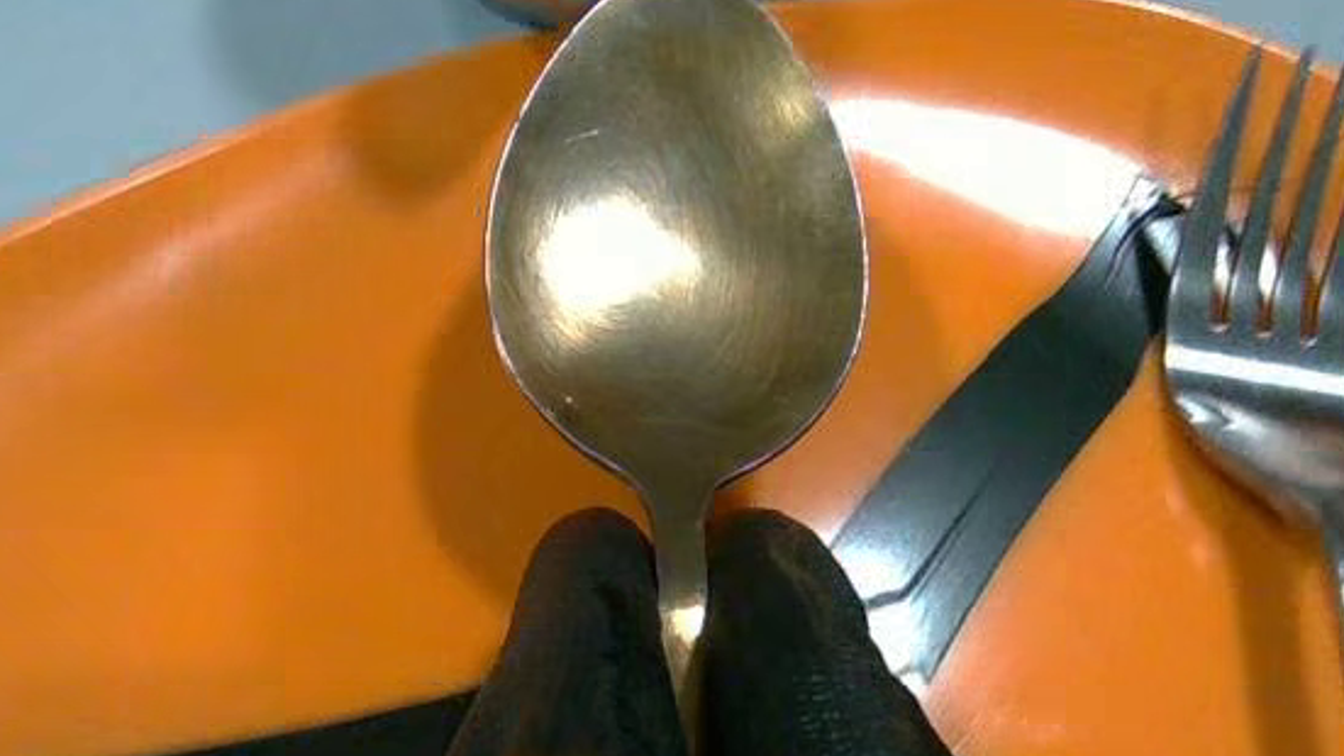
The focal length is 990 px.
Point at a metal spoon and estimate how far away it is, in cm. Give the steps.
Location: (676, 245)
Edges: (546, 414), (864, 257)
Span in the image = √((864 − 546)² + (414 − 257)²) = 355 px
Real span ≈ 3.9 cm
Depth = focal length × real span / span in the image = 990 × 3.9 / 355 = 10.9 cm
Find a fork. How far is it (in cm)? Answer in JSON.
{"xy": [1281, 367], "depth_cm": 11.9}
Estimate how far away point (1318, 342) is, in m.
0.120
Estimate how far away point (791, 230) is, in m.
0.108
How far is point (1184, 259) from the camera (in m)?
0.129
